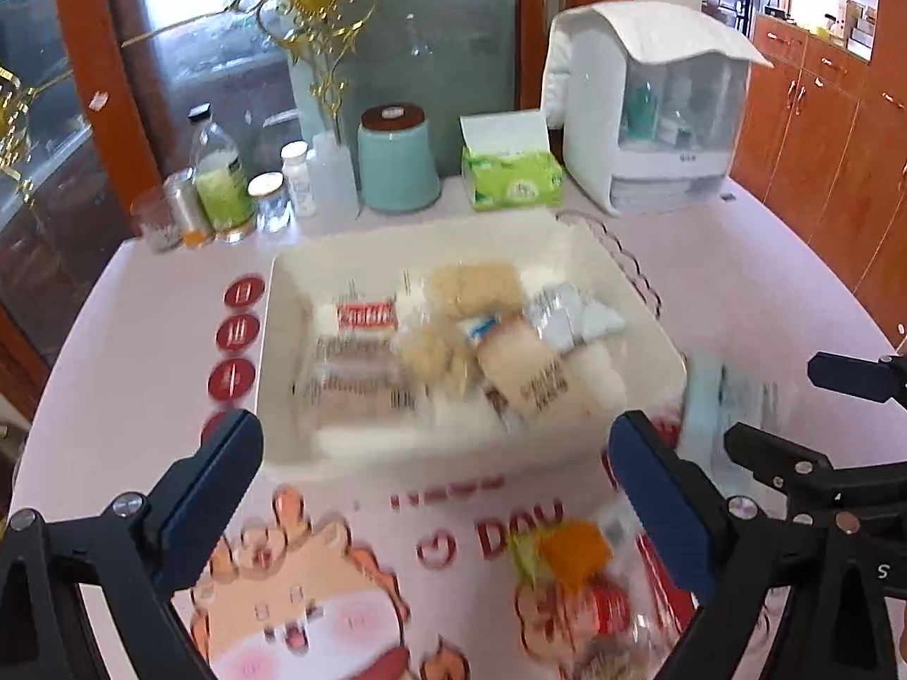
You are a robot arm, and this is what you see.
Find the true width of the teal canister. Report lengths in metres. Tell me briefly.
Answer:
Somewhere near 0.100 m.
